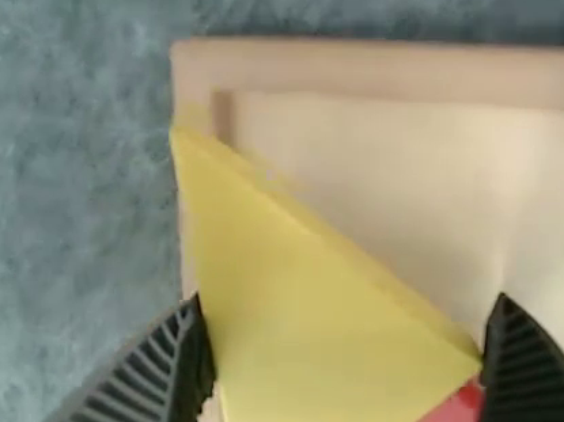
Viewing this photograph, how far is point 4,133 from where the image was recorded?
0.523 feet

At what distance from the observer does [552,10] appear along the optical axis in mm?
115

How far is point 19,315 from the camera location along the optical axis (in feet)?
0.577

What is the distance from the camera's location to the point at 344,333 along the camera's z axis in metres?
0.112

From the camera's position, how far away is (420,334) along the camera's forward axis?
4.26 inches

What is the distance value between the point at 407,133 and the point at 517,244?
0.107 feet

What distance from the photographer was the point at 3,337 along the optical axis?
0.181 meters

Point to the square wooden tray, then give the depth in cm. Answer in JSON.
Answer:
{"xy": [476, 72], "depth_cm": 11.1}

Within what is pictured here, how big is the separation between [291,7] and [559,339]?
0.296ft

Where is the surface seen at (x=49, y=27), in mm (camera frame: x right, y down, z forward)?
(-54, -43, 147)

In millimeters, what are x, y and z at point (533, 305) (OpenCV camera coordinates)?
(53, 20, 129)

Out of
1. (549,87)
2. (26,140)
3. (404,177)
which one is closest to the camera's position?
(549,87)

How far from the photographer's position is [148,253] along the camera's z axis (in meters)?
0.157

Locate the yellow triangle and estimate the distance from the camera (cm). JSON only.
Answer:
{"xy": [314, 383], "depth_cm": 11.6}

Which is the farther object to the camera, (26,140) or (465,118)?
(26,140)

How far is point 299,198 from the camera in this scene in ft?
0.454

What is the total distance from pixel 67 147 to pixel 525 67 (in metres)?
0.107

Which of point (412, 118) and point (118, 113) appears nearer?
point (412, 118)

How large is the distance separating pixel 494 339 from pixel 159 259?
0.280ft
